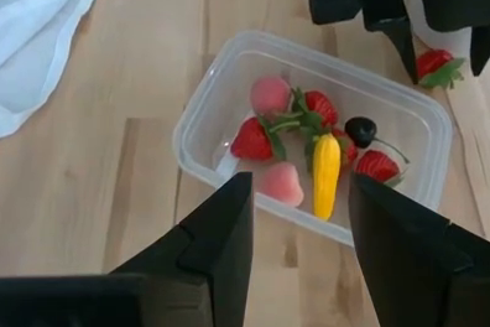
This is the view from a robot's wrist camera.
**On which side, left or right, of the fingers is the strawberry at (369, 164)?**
right

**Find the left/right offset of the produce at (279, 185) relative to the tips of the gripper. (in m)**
0.006 to the left

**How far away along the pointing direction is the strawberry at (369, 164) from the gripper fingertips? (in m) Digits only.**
0.166

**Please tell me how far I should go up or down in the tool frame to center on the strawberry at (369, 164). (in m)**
0.075 down

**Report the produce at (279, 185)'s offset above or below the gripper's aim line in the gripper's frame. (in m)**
0.085 down

